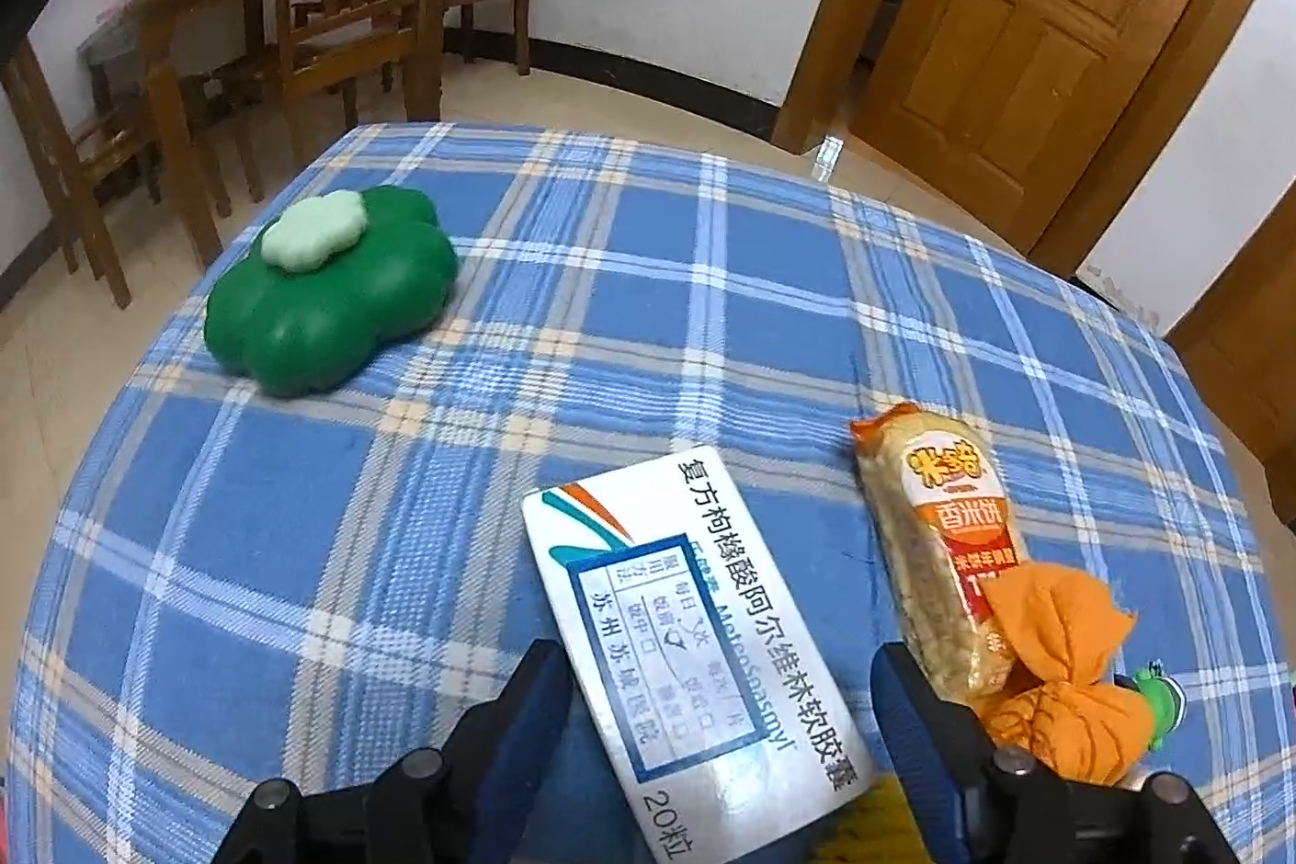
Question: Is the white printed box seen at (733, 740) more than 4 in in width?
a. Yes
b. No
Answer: b

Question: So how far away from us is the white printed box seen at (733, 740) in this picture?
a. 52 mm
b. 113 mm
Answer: b

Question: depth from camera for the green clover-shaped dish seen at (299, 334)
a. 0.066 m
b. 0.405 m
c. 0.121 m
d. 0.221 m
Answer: c

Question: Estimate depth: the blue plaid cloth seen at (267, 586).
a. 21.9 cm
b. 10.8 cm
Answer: b

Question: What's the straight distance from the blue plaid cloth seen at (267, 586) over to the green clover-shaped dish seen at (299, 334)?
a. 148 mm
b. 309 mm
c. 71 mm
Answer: c

